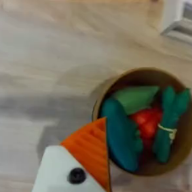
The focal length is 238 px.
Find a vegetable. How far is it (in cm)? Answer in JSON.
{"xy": [121, 136], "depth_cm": 27.8}
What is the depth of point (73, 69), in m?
0.365
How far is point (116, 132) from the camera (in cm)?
27.6
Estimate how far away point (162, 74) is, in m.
0.303
